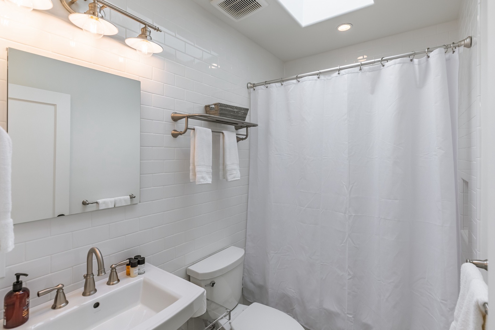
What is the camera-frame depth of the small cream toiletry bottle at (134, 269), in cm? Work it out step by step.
Edges: (134, 259), (134, 277)
True span parallel to the image plane ≈ 9.7 cm
Apparent span = 277 − 259 = 18 px
Focal length ≈ 250 px
Depth = focal length × true span / apparent span = 250 × 9.7 / 18 = 134.7 cm
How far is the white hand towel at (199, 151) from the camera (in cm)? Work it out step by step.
Edges: (200, 126), (200, 184)
True span parallel to the image plane ≈ 37.3 cm
Apparent span = 184 − 126 = 58 px
Depth = focal length × true span / apparent span = 250 × 37.3 / 58 = 160.8 cm
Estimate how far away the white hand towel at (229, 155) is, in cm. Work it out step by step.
Edges: (229, 131), (229, 181)
True span parallel to the image plane ≈ 37.4 cm
Apparent span = 181 − 131 = 50 px
Depth = focal length × true span / apparent span = 250 × 37.4 / 50 = 187.0 cm
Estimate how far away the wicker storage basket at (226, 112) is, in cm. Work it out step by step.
Edges: (204, 106), (247, 114)
True span parallel to the image plane ≈ 30.9 cm
Apparent span = √((247 − 204)² + (114 − 106)²) = 44 px
Depth = focal length × true span / apparent span = 250 × 30.9 / 44 = 175.6 cm
